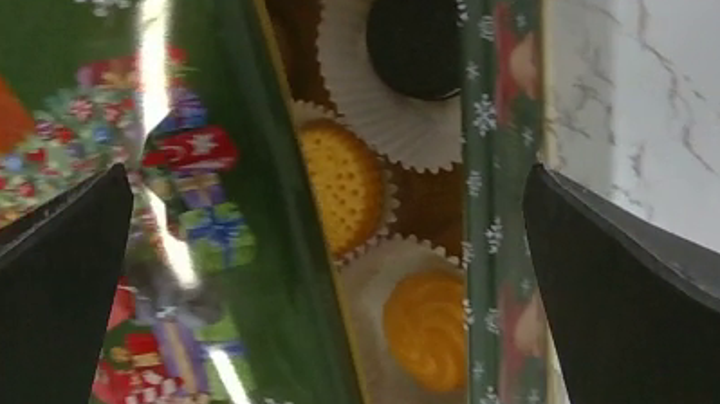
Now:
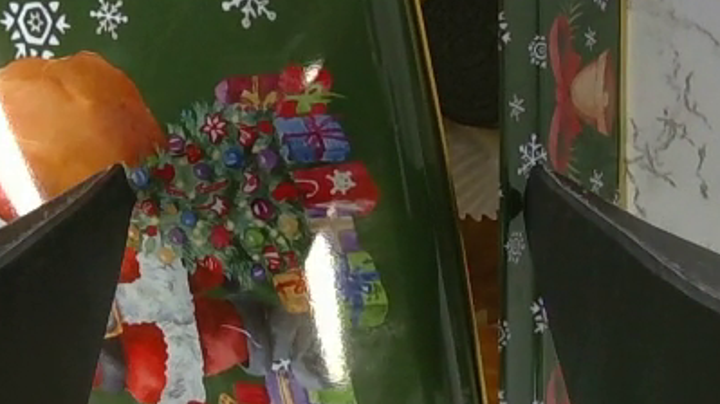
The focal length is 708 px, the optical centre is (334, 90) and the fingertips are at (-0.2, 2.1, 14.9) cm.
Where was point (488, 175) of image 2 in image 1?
[439, 138]
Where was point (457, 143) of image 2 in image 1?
[405, 114]
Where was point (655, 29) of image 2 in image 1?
[569, 13]
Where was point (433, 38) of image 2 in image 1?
[384, 25]
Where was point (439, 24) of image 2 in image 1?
[392, 13]
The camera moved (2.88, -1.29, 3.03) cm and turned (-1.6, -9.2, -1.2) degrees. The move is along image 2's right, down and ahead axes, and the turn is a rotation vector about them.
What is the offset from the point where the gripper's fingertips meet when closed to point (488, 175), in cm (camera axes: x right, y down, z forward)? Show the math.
Same point in image 1: (439, 138)
Lens distortion: small
With the camera's turn undone = (439, 138) rotated by (1.6, 9.2, 1.2) degrees = (558, 123)
Shift in x = 558 - 488 = 70 px
Pixels from centre = 558 - 334 = 224 px
Depth = (focal length · move right - pixels from centre · move ahead) / shift = (708 · 2.88 - 224 · 3.03) / 70 = (2039.04 - 678.72) / 70 = 1360.32 / 70 = 19.4 cm
Right of the camera = (x - centre x) · depth / focal length = (488 - 334) · 19.4 / 708 = 4.2 cm
Down from the camera = (y - centre y) · depth / focal length = (175 - 90) · 19.4 / 708 = 2.3 cm
Offset = (right, down, depth) - fingertips = (4.2, 2.3, 19.4) - (-0.2, 2.1, 14.9) = (4.4, 0.2, 4.5) cm
If I closed now, would that point be between the fingertips? no
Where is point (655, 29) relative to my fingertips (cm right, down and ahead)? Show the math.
Same point in image 1: (569, 13)
Lens distortion: small
With the camera's turn undone = (569, 13) rotated by (1.6, 9.2, 1.2) degrees = (707, -7)
Shift in x = 707 - 655 = 52 px
Pixels from centre = 707 - 334 = 373 px
Depth = (focal length · move right - pixels from centre · move ahead) / shift = (708 · 2.88 - 373 · 3.03) / 52 = (2039.04 - 1130.19) / 52 = 908.85 / 52 = 17.5 cm
Right of the camera = (x - centre x) · depth / focal length = (655 - 334) · 17.5 / 708 = 7.9 cm
Down from the camera = (y - centre y) · depth / focal length = (29 - 90) · 17.5 / 708 = -1.5 cm
Offset = (right, down, depth) - fingertips = (7.9, -1.5, 17.5) - (-0.2, 2.1, 14.9) = (8.1, -3.6, 2.6) cm
If I closed now, would that point be between the fingertips? no
